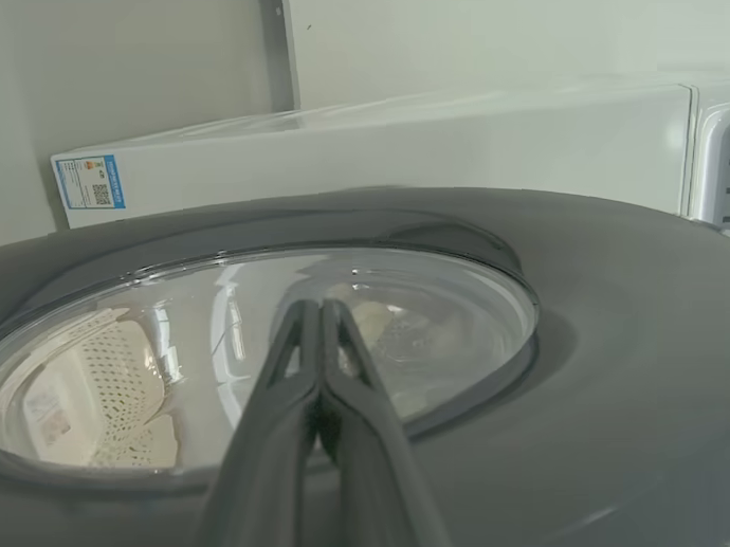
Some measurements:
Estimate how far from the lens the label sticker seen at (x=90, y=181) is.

roughly 662 millimeters

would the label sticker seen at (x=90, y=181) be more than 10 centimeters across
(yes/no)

no

